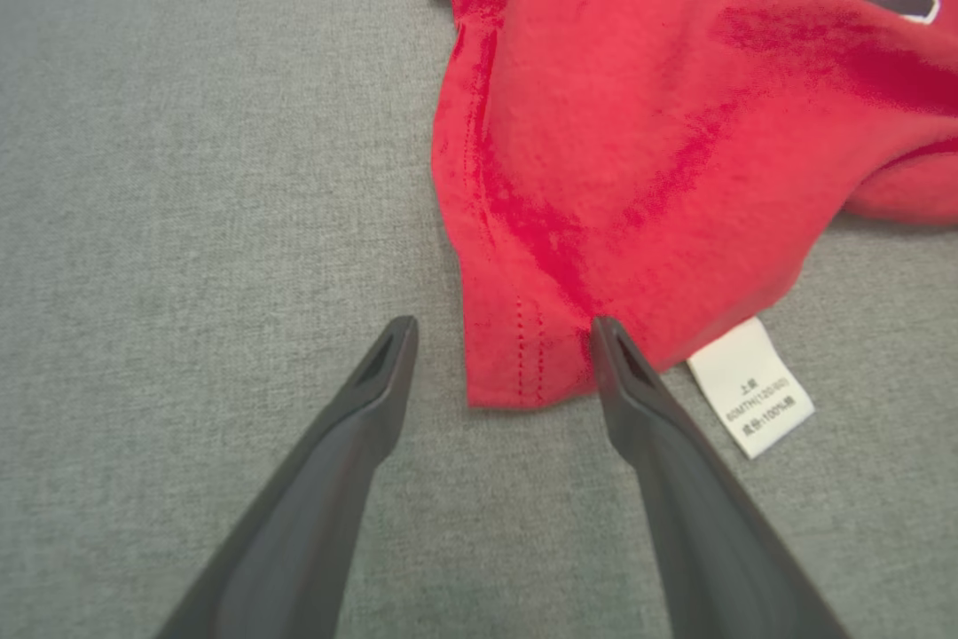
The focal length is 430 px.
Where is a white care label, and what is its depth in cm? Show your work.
Position in the image: (745, 380)
Edge pixels: (719, 338), (782, 436)
Size in the image = √((782 − 719)² + (436 − 338)²) = 117 px
True size ≈ 3.1 cm
Depth = focal length × true size ÷ size in the image = 430 × 3.1 ÷ 117 = 11.4 cm
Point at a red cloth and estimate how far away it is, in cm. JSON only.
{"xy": [666, 130], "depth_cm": 13.3}
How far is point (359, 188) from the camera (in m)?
0.145
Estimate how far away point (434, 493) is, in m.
0.109
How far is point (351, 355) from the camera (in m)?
0.121
